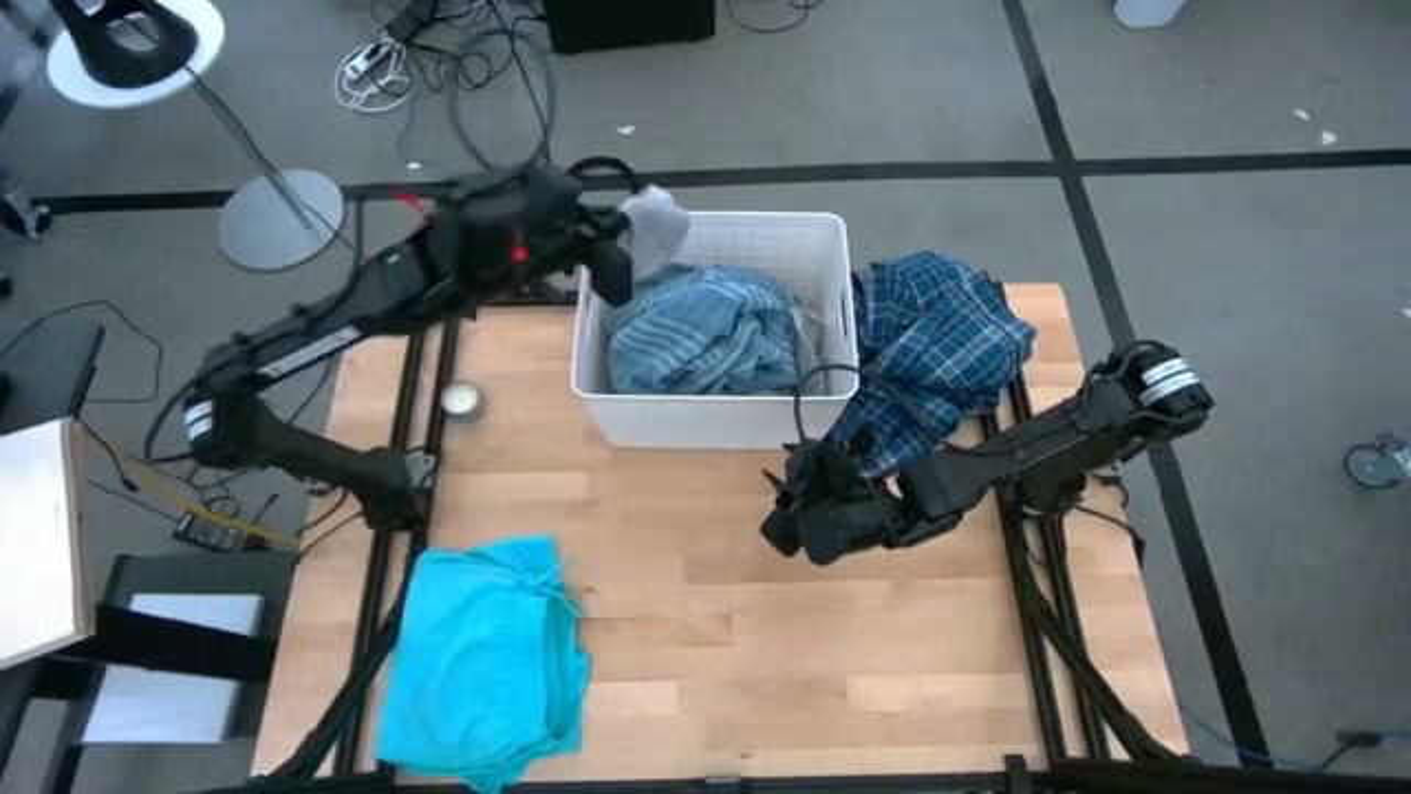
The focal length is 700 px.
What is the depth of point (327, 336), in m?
0.635
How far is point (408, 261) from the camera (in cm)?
63.6
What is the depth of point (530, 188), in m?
0.669
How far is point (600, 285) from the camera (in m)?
0.694
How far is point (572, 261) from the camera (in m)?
0.712
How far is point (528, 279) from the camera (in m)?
0.685
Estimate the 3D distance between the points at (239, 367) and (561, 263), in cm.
30.3
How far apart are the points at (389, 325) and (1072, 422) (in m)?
0.644
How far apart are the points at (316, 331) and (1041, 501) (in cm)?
85.4
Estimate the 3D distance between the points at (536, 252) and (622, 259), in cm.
8.4
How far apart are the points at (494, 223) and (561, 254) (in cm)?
11.1
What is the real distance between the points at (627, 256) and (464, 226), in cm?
15.3
